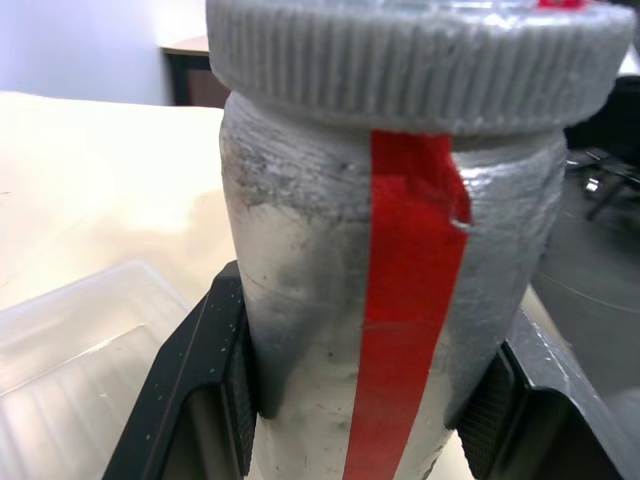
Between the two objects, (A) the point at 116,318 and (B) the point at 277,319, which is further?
(A) the point at 116,318

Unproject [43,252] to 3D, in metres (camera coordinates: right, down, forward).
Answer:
(-0.234, 0.009, 0.330)

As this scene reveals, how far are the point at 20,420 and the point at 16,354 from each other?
5.2 cm

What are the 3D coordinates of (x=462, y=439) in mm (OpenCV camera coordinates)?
(26, 36, 70)

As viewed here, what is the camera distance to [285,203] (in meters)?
0.052

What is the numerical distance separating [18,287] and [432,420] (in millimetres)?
334

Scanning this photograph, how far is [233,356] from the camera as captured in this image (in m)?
0.061

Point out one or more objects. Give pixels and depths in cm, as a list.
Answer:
- box [81, 361]: 24.0 cm

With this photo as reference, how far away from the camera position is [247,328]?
6.7cm

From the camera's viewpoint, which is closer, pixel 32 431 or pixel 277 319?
pixel 277 319

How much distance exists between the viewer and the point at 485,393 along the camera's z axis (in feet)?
0.210

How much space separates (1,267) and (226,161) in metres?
0.353

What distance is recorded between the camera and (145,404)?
0.187 feet

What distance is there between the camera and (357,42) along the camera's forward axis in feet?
0.145

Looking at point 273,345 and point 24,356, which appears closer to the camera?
point 273,345

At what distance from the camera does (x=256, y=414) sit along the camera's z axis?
0.074 meters

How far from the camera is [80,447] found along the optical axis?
19.7 centimetres
